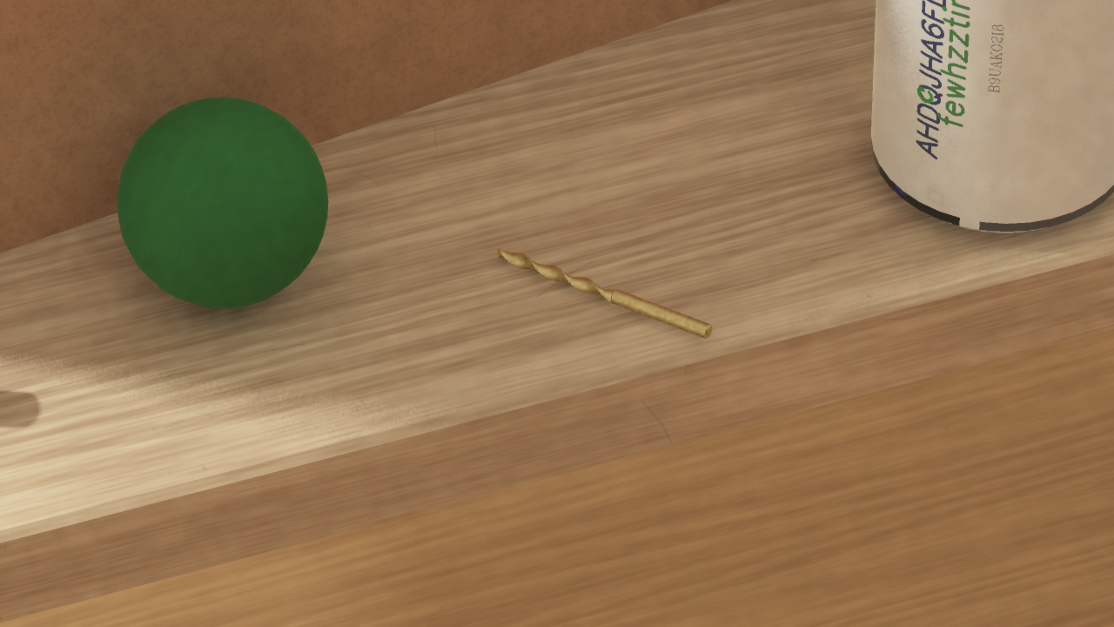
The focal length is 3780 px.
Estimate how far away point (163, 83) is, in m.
0.925
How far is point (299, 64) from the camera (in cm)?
94.2
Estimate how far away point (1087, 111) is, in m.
0.901
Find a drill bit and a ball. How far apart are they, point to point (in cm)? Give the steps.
Drill bit: at (614, 295), depth: about 91.3 cm
Ball: at (222, 202), depth: about 88.3 cm
Difference across the image: about 9.4 cm
Depth difference = 91.3 - 88.3 = 3.0 cm
Distance = sqrt(difference across the image^2 + depth difference^2) = sqrt(9.4^2 + 3.0^2) = 9.9 cm
